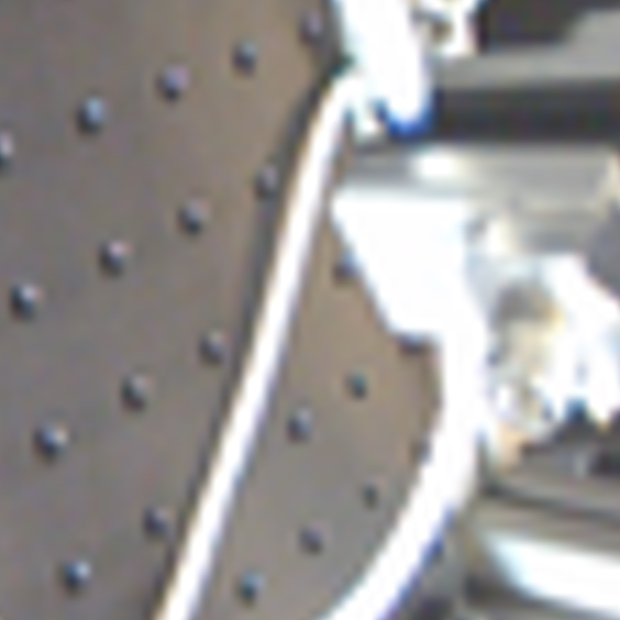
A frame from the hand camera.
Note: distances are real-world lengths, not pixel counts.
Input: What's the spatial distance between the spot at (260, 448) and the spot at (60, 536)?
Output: Looks like 0.062 m.
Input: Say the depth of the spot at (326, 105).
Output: Approximately 0.305 m.
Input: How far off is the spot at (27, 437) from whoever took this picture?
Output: About 0.245 m from the camera.
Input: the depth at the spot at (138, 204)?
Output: 0.263 m from the camera.
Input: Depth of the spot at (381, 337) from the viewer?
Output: Somewhere near 0.328 m.
